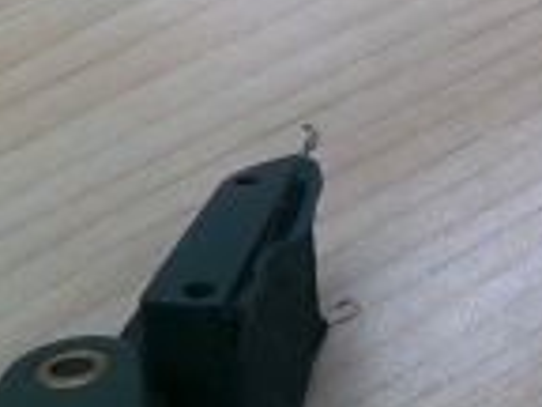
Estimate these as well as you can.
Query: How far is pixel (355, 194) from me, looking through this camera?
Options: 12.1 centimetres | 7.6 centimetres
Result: 12.1 centimetres
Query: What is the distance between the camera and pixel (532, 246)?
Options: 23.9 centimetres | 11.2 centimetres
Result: 11.2 centimetres
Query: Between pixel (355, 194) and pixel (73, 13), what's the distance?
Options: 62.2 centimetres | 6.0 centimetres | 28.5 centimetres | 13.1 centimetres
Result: 6.0 centimetres
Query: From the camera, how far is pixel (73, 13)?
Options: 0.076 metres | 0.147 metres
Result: 0.147 metres
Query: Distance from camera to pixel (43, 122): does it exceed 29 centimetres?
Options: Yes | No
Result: No
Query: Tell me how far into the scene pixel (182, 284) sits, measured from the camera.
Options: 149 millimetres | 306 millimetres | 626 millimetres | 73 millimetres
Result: 73 millimetres
